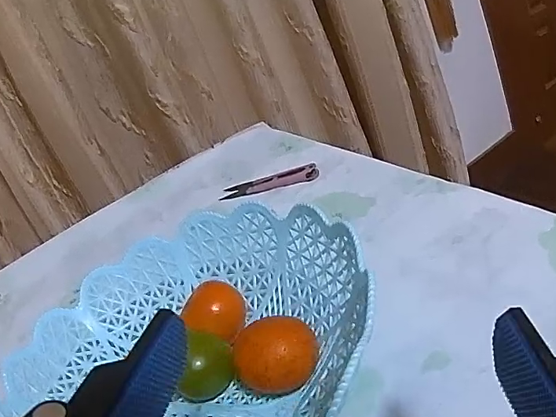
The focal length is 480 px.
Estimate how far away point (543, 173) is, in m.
1.63
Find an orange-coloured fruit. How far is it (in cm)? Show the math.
Position in the image: (277, 350)
Opposite edges: (234, 359), (317, 351)
Span in pixels = √((317 − 234)² + (359 − 351)²) = 83 px
Actual span ≈ 3.7 cm
Distance = focal length × actual span / span in pixels = 480 × 3.7 / 83 = 21.4 cm
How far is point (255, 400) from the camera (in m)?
0.21
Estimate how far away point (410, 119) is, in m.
1.13
